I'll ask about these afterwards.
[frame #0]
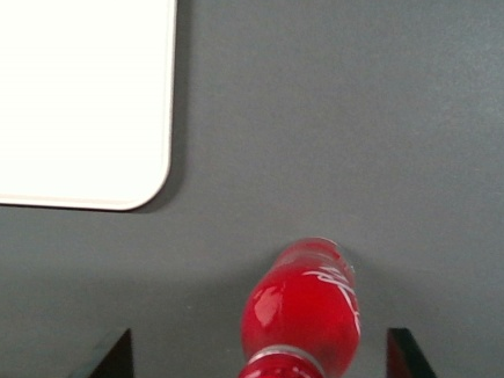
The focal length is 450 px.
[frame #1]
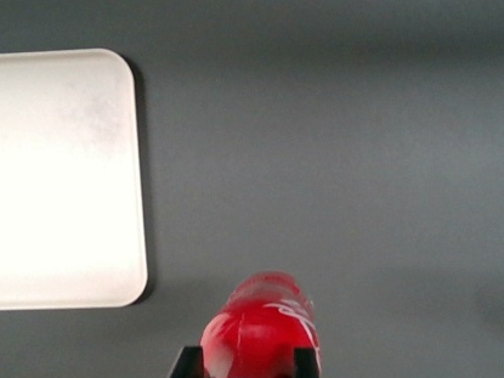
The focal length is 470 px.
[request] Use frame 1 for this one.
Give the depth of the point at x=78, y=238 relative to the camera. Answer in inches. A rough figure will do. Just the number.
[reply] 20
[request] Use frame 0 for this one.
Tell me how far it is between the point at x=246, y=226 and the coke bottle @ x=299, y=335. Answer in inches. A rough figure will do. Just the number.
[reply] 6
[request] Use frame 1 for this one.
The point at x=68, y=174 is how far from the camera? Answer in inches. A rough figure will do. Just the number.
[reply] 20
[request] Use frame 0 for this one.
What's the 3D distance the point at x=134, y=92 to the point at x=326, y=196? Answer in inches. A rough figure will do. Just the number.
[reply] 6
